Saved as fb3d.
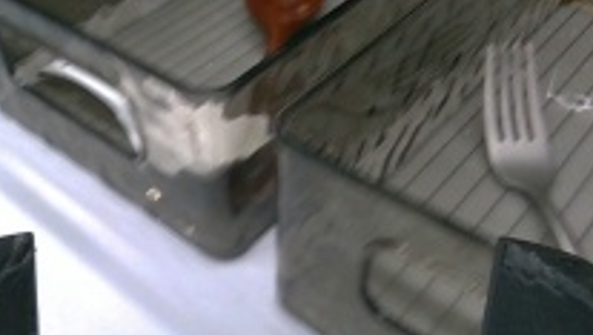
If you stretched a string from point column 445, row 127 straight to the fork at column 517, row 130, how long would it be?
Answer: 2.8 cm
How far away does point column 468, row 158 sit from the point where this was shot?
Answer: 26.4 cm
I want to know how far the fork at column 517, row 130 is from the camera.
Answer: 27.6 cm
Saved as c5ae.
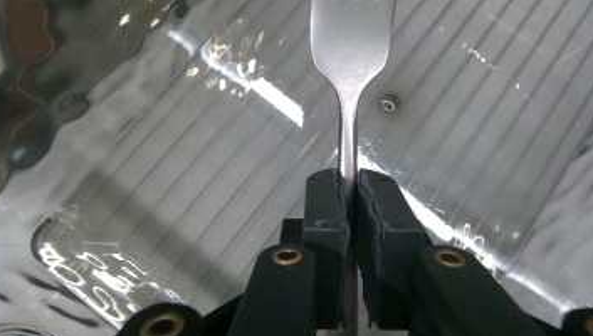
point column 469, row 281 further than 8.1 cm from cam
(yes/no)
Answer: No
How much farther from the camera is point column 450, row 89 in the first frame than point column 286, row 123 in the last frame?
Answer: 12.8 cm
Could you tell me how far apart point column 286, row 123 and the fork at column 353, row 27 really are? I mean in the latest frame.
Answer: 5.5 cm
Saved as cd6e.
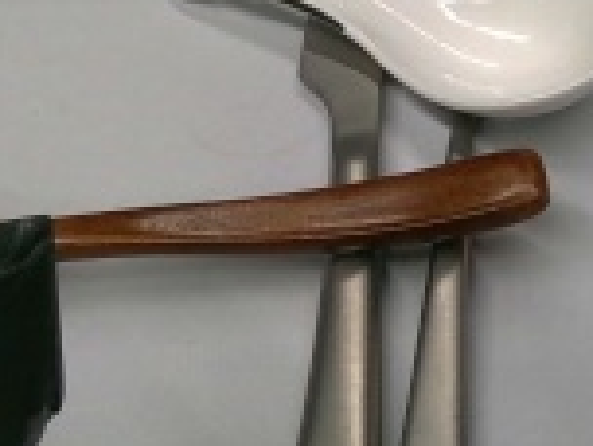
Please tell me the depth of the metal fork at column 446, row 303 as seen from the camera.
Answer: 15.0 cm
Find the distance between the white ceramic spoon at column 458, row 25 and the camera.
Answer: 18.6 cm
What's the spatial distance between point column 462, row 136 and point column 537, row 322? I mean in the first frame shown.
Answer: 19.2 cm
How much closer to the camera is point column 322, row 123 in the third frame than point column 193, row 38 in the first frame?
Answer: 13.3 cm
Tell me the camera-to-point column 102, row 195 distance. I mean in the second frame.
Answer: 13.9 cm
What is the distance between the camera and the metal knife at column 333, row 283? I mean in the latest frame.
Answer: 15.8 cm
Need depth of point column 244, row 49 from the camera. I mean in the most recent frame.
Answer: 21.7 cm
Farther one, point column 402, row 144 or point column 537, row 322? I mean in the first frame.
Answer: Point column 402, row 144
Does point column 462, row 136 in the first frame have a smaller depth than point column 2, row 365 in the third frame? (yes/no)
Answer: No
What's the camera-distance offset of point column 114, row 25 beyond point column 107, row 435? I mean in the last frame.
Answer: 8.2 cm
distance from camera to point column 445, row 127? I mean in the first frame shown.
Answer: 27.7 cm
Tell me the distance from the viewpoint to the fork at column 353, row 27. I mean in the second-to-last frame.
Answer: 9.6 cm
